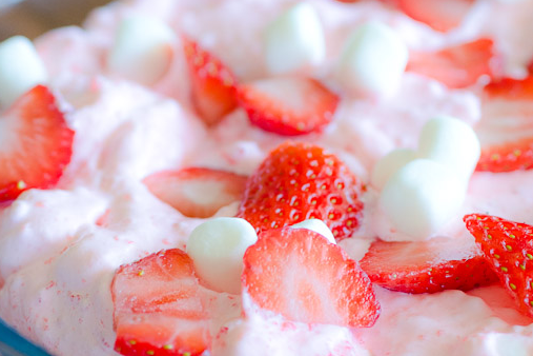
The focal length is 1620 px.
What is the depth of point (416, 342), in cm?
27.5
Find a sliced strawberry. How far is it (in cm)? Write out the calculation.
Location: (308, 279)
Edges: (245, 253), (380, 310)
Apparent size = √((380 - 245)² + (310 - 253)²) = 147 px
Physical size ≈ 2.5 cm
Depth = focal length · physical size / apparent size = 1620 · 2.5 / 147 = 27.6 cm
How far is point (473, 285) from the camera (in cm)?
29.0
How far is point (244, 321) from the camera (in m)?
0.272
